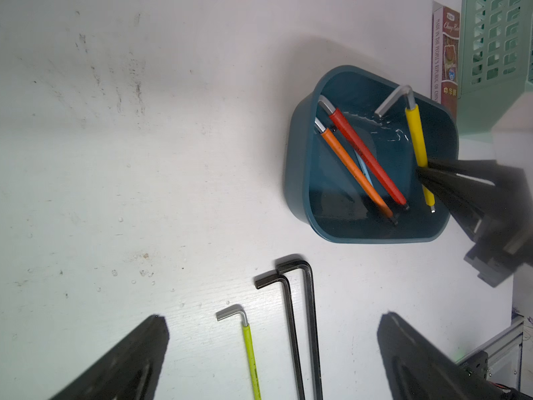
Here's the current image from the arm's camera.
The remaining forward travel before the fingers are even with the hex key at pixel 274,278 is 13.6 cm.
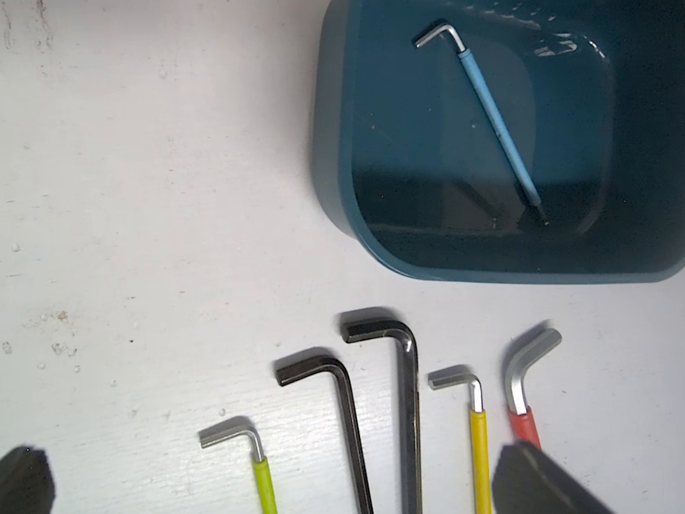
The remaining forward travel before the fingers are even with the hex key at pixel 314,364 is 13.6 cm.
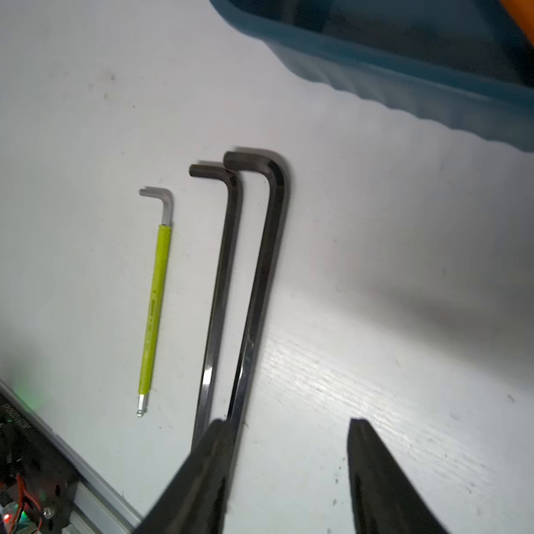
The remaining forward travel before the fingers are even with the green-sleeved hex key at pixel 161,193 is 15.9 cm.
